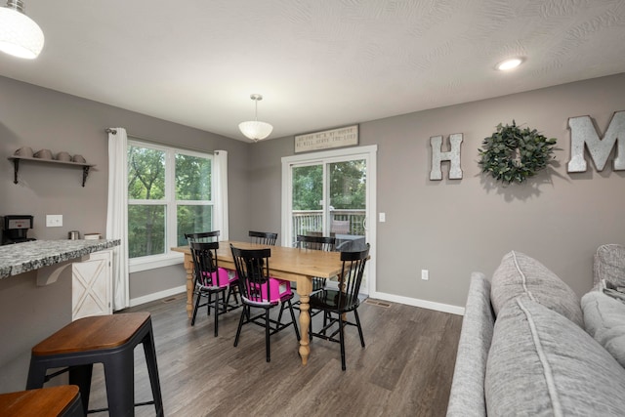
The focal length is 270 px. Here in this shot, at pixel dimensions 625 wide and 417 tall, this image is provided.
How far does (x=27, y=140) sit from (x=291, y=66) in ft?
8.98

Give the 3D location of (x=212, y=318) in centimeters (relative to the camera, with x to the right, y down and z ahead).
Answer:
(-114, 126, 309)

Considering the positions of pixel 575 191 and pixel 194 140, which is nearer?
pixel 575 191

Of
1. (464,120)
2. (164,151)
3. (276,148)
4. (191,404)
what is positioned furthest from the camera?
(276,148)

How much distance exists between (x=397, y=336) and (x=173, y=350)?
2098 mm

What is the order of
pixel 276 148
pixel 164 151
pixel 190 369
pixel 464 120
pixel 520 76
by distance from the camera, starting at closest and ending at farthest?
pixel 190 369 < pixel 520 76 < pixel 464 120 < pixel 164 151 < pixel 276 148

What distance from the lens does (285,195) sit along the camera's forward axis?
15.4ft

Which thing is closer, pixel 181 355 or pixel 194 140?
pixel 181 355

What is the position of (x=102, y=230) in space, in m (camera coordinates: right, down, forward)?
(-2.49, 0.27, 3.21)

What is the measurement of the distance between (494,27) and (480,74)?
28.2 inches

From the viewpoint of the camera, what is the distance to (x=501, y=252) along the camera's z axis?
3004 mm

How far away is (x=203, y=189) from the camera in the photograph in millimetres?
4418

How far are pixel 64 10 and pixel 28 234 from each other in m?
2.20

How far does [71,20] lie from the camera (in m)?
1.82

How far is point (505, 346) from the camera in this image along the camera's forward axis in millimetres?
698

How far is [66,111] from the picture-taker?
9.73ft

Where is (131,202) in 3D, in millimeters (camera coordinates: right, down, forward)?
(-2348, -76, 3521)

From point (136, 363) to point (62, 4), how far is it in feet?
8.51

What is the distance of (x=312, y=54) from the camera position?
219 centimetres

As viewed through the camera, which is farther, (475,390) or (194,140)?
(194,140)

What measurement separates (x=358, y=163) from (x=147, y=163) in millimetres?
2942

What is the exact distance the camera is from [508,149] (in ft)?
9.35

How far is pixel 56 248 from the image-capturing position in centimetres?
114
